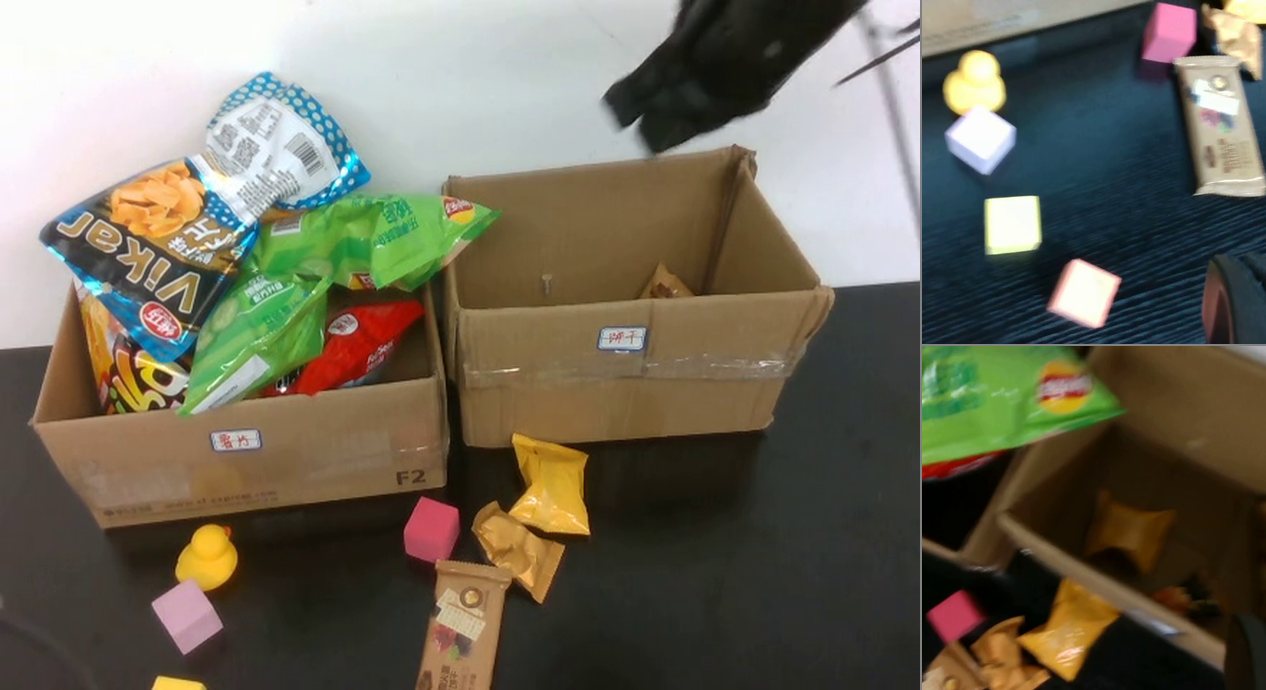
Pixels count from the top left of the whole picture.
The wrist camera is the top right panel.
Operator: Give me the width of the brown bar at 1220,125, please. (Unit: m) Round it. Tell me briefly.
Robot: Measured across, the brown bar at 1220,125 comes to 0.06 m.
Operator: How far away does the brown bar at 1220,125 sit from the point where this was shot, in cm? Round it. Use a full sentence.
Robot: The range from the camera to the brown bar at 1220,125 is 39 cm.
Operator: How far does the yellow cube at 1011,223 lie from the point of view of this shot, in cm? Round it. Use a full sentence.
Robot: The yellow cube at 1011,223 appears at a camera distance of 32 cm.
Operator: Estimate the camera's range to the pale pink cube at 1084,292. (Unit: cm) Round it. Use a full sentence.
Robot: The z-distance from the camera to the pale pink cube at 1084,292 is 31 cm.
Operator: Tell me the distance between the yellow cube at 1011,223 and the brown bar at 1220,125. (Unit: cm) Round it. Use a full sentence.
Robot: The direct distance between the yellow cube at 1011,223 and the brown bar at 1220,125 works out to 21 cm.
